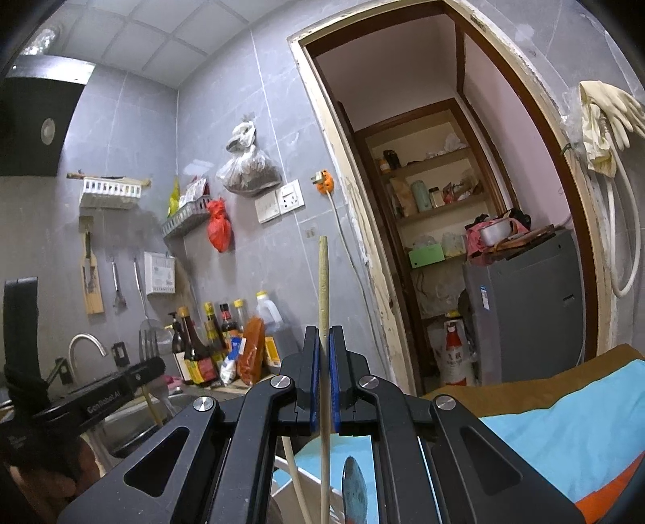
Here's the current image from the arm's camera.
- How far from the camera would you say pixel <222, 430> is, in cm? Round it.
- Somewhere near 6 cm.
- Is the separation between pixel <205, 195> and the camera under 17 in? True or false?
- False.
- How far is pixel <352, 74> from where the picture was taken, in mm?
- Looks like 1465 mm.
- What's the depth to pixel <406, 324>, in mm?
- 714 mm from the camera.
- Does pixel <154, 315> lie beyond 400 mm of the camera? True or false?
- True.
